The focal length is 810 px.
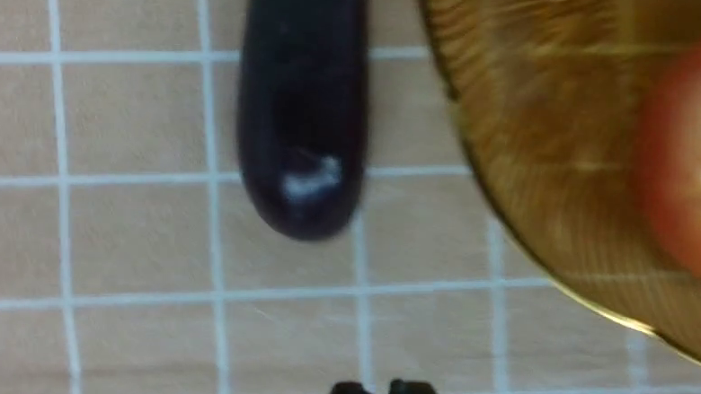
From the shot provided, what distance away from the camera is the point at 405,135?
0.932ft

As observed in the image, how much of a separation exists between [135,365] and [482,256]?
12.5cm

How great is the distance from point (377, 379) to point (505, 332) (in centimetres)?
4.8

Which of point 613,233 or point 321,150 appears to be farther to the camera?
point 613,233

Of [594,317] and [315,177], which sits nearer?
[315,177]

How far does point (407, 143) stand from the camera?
0.931 feet

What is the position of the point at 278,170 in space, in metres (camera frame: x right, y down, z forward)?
(-0.022, -0.008, 0.246)

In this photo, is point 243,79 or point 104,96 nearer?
point 243,79

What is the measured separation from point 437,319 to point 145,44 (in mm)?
138

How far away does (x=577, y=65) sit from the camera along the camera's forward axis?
28.8 cm

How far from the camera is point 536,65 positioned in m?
0.286

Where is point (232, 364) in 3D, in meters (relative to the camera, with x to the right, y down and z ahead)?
(-0.041, 0.058, 0.276)

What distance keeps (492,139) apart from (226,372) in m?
0.119

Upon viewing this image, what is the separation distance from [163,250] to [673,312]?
0.562ft

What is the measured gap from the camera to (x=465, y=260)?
0.283 metres

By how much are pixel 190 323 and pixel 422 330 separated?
8.0 centimetres

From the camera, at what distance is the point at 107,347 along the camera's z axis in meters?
0.275

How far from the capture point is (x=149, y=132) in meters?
0.280

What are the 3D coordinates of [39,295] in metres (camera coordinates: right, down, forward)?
(-0.104, 0.033, 0.275)

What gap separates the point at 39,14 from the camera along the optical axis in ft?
0.920

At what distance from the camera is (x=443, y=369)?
0.919 feet
